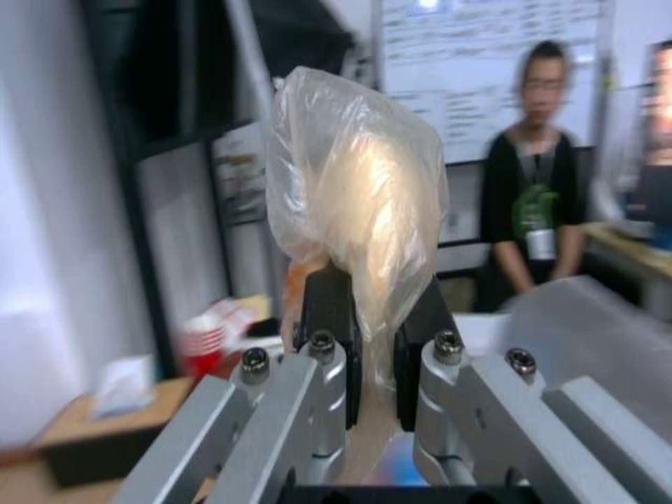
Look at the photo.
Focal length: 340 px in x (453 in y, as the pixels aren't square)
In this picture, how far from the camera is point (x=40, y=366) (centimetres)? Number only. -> 60.3
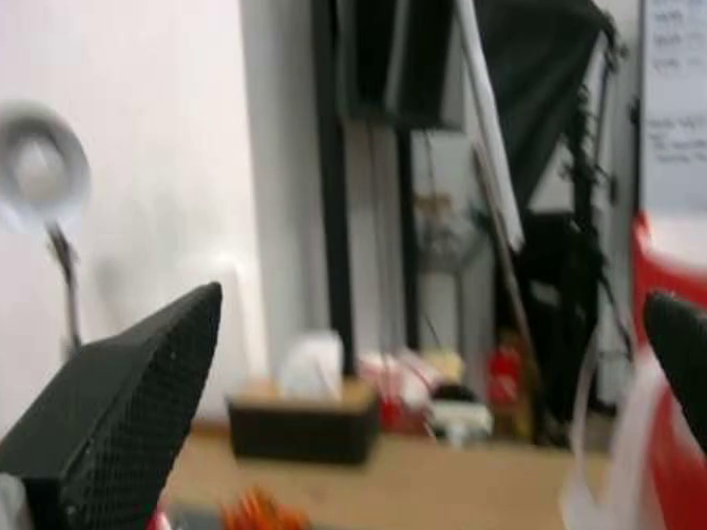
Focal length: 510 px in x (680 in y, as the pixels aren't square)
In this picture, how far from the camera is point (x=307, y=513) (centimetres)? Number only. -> 67.1
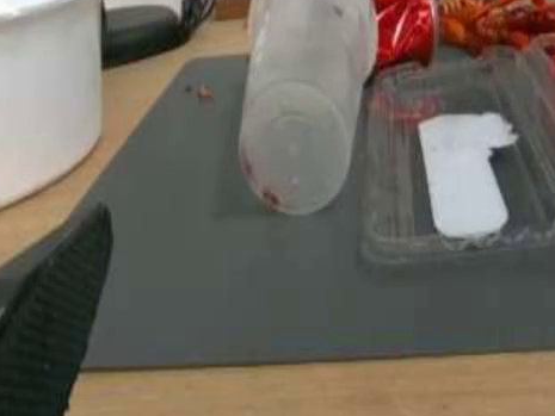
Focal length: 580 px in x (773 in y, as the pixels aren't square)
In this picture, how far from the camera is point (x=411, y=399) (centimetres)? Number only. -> 19.8
